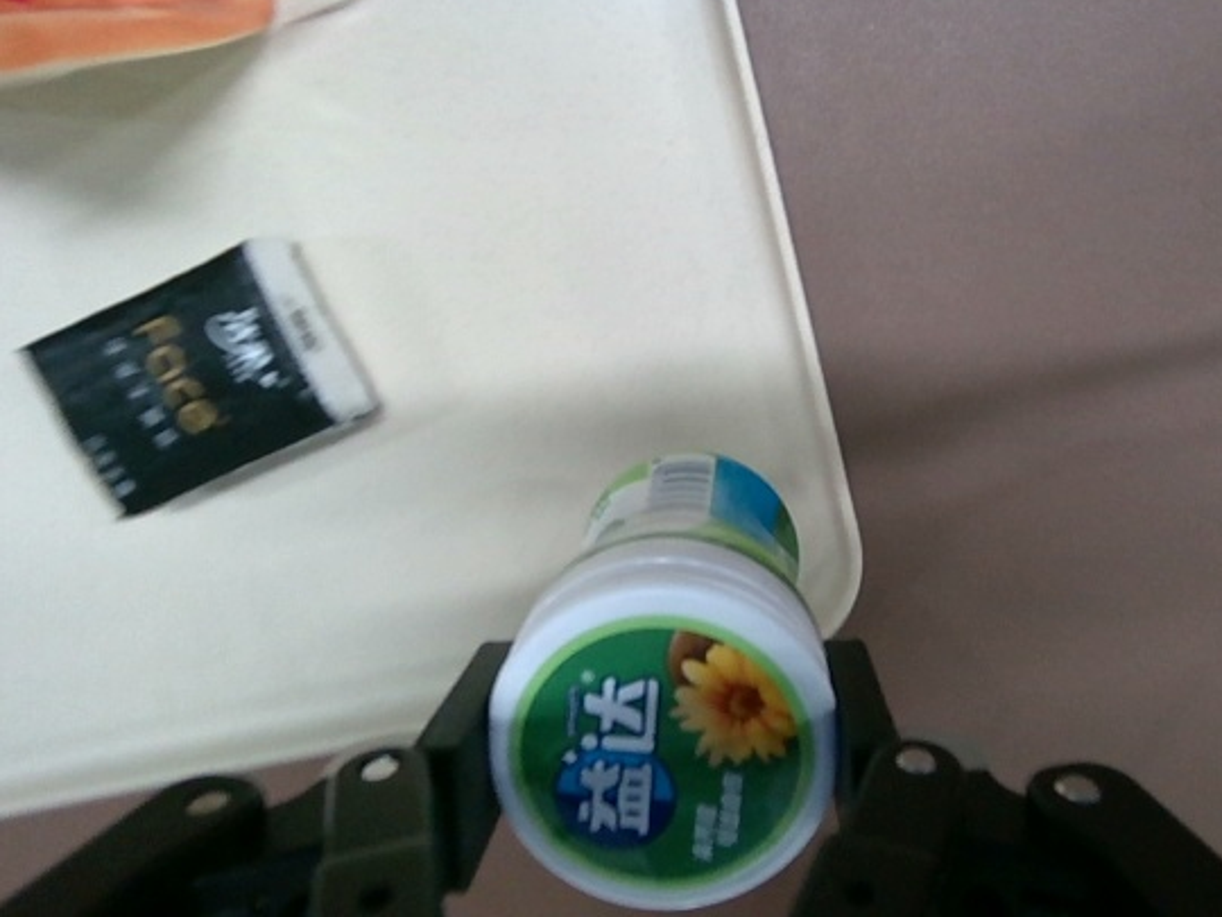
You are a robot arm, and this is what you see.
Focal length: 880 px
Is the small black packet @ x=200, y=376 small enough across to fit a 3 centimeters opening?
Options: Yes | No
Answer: No
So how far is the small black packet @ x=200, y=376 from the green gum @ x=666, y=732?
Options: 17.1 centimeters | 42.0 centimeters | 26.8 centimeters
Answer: 17.1 centimeters
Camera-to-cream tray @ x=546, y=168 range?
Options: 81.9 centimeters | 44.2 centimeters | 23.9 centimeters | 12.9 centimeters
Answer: 23.9 centimeters
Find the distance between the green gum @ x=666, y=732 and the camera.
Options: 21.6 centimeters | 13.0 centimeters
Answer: 13.0 centimeters
